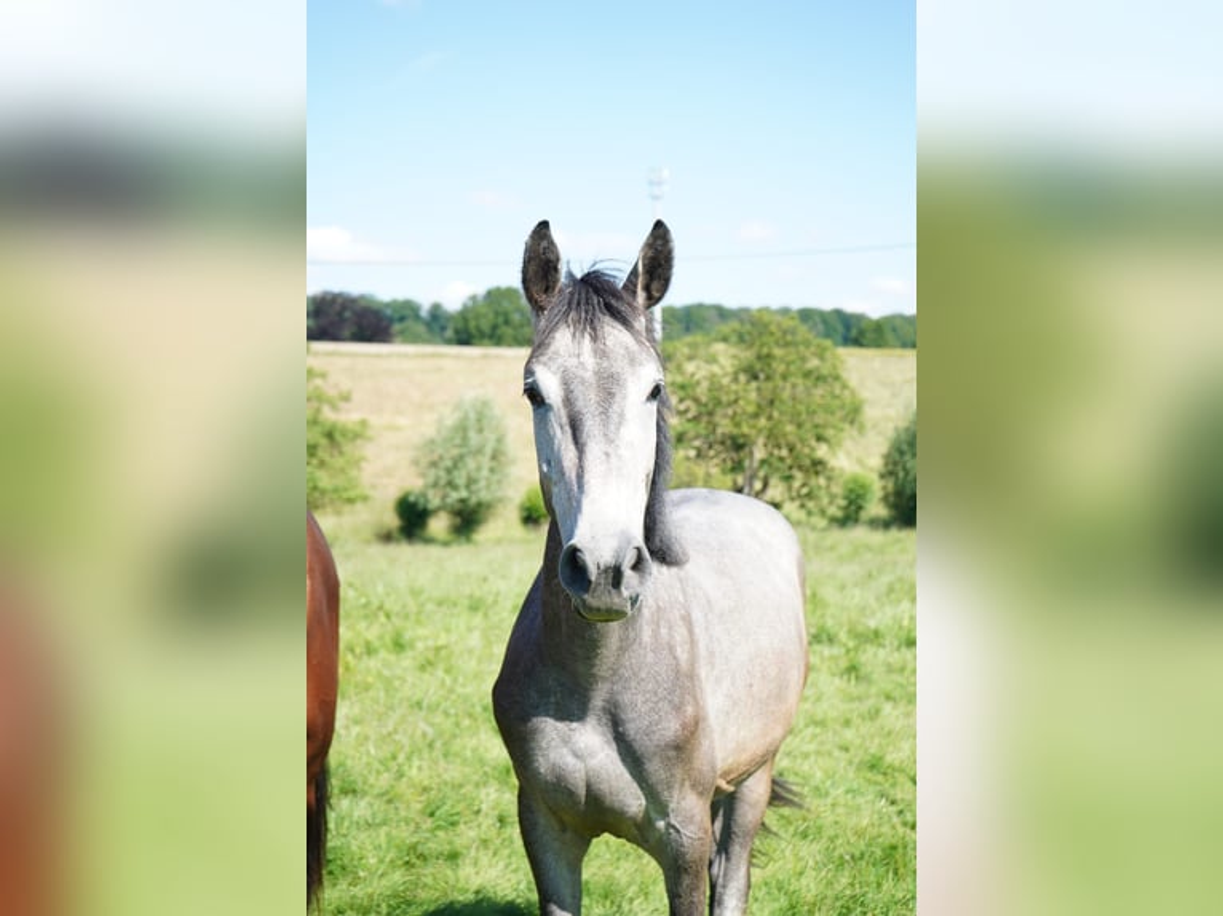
Give me the depth of the brown horse @ 320,693. Roughly is fine.
Approx. 3.8 metres
